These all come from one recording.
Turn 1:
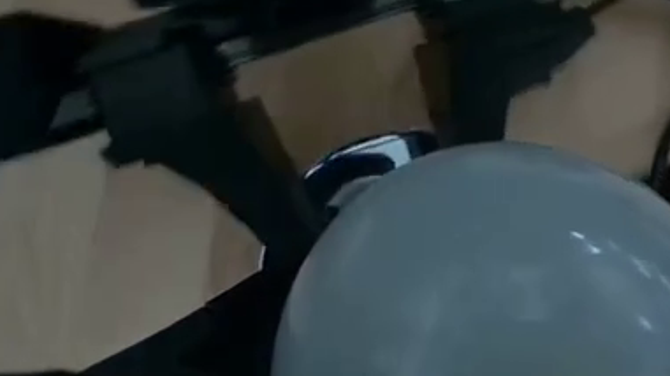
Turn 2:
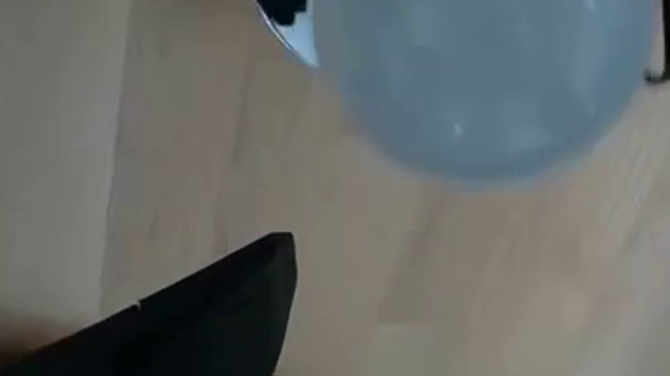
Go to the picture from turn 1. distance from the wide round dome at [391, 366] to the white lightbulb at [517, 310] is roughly 15 millimeters
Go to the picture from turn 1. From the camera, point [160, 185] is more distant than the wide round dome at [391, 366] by 160 millimeters.
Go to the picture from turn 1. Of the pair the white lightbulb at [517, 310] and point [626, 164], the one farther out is point [626, 164].
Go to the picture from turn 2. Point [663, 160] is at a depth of 271 millimeters.
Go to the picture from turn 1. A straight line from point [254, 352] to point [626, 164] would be 195 millimeters long.
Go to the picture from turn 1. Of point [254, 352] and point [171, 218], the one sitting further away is point [171, 218].
